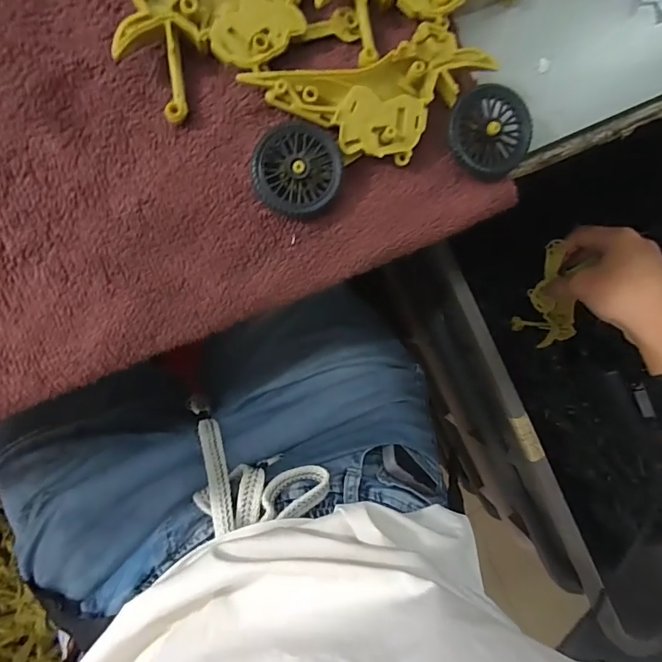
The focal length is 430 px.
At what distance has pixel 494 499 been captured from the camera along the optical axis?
23.24 inches

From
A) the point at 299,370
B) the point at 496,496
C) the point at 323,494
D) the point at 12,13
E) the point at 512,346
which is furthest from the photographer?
the point at 496,496

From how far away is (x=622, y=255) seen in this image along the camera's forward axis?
323mm

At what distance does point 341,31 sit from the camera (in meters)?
0.188

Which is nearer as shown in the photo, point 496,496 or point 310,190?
point 310,190

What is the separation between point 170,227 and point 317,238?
62 mm

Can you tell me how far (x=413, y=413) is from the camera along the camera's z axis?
41.0 centimetres

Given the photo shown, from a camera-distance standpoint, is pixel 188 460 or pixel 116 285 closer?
pixel 116 285

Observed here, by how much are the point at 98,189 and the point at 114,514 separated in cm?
24.7

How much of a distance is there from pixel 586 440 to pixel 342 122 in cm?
39.1

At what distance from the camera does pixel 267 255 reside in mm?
187

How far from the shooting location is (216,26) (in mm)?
175

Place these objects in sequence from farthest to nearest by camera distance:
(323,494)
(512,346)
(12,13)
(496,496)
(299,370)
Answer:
(496,496) → (512,346) → (299,370) → (323,494) → (12,13)

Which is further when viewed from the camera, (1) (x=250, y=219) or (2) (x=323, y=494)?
(2) (x=323, y=494)

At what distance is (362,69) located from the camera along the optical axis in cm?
18.3

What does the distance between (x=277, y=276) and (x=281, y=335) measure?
0.657ft

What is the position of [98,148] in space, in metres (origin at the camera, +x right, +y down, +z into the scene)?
(-0.096, -0.075, 0.179)

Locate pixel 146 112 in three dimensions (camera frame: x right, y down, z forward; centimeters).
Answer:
(-7.7, -9.2, 18.1)

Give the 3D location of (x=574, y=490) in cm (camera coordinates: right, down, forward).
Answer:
(23.4, 15.3, 41.4)

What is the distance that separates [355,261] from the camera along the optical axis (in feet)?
0.644

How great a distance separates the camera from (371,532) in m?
0.261

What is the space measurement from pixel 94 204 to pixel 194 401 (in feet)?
0.814

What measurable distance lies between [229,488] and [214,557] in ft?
0.211
